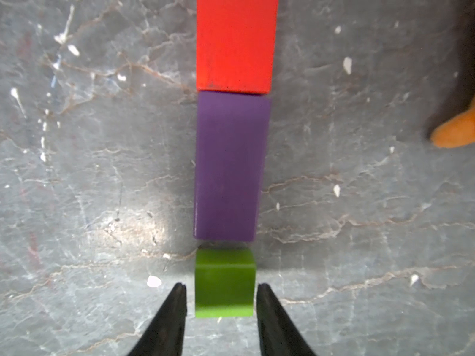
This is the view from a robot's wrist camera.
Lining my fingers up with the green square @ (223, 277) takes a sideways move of 0.2 centimetres left.
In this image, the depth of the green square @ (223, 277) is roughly 9.6 centimetres.
